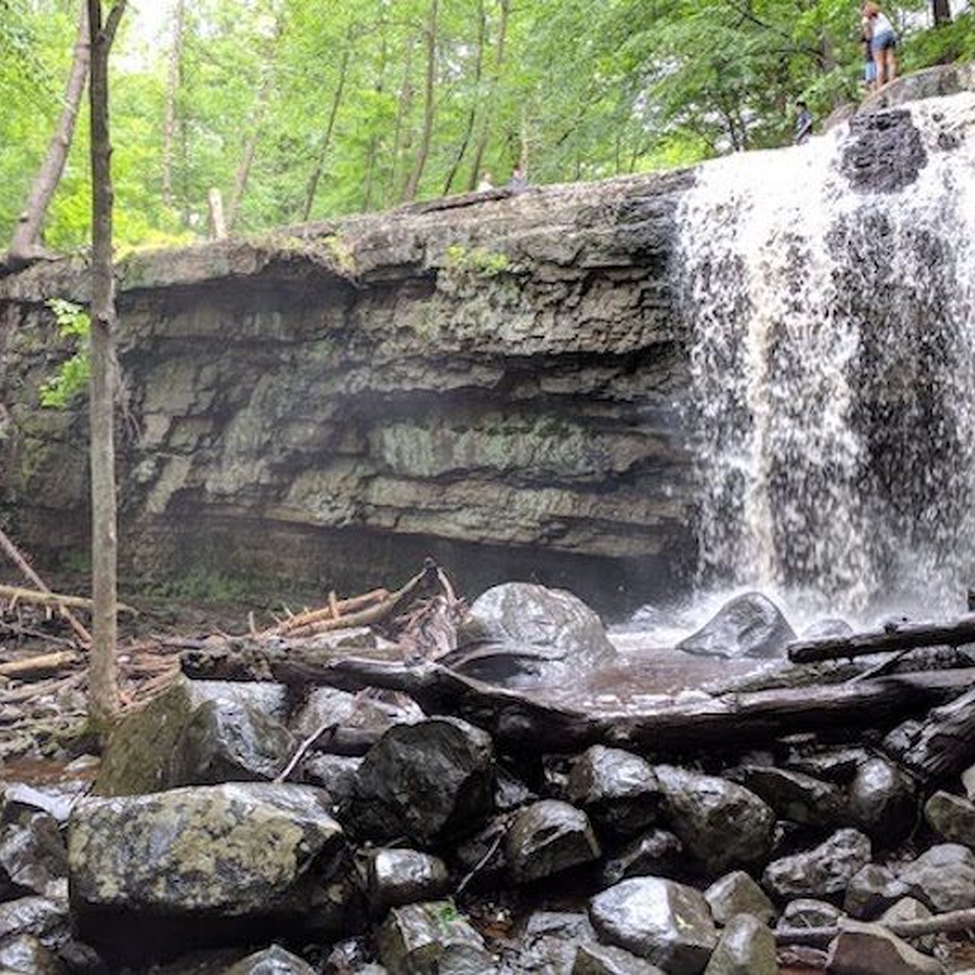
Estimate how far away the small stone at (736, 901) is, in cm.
341.0
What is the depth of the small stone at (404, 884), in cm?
370.5
